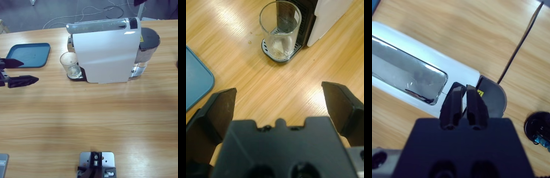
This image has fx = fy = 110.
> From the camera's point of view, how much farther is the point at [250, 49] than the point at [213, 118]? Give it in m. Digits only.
0.225
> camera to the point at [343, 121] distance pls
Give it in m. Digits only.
0.081
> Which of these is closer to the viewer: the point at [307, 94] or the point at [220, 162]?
point at [220, 162]
